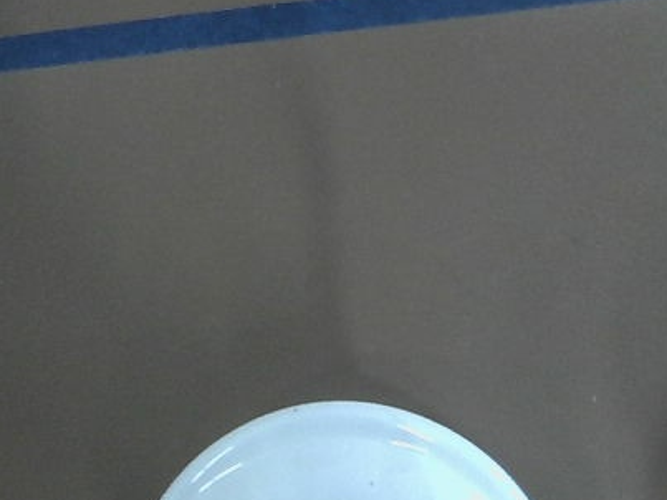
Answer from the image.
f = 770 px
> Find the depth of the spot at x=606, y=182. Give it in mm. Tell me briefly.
From the viewpoint of this photo, the spot at x=606, y=182 is 201 millimeters away.
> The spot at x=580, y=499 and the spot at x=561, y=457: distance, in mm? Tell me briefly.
Straight-line distance, the spot at x=580, y=499 to the spot at x=561, y=457: 11 millimeters.
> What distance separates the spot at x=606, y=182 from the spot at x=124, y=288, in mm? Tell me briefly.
The estimated distance from the spot at x=124, y=288 to the spot at x=606, y=182 is 130 millimeters.
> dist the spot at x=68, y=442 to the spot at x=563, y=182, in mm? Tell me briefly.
The 3D distance between the spot at x=68, y=442 and the spot at x=563, y=182 comes to 148 millimeters.
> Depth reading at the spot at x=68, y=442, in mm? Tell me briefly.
The spot at x=68, y=442 is at a depth of 205 millimeters.
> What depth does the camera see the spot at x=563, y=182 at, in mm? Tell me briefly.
The depth of the spot at x=563, y=182 is 202 millimeters.
